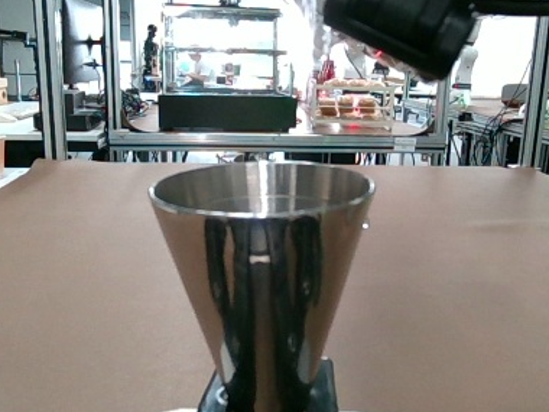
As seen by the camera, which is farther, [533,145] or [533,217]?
[533,145]

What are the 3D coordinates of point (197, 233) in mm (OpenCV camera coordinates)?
(-14, 5, 105)

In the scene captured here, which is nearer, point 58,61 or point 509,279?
point 509,279

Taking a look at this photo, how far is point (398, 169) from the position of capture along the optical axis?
4.407ft

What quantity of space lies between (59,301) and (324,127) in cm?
166.4

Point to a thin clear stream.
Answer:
[312,5]

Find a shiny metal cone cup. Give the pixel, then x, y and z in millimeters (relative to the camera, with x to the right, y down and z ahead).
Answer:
(262,265), at (-2, 11, 105)

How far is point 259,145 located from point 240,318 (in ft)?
6.02

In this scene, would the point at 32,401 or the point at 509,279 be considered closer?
the point at 32,401

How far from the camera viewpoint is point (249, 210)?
0.467ft

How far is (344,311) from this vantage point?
0.57 metres

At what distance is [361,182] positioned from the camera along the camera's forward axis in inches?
4.91

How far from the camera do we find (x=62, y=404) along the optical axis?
40.9 cm

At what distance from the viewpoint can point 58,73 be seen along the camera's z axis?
1.27 meters

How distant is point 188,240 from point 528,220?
915mm

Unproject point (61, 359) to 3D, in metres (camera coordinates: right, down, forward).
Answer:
(-0.173, 0.125, 0.469)

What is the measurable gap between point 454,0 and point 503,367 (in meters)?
0.37

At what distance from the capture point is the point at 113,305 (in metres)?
0.57

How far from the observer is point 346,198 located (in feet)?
0.43
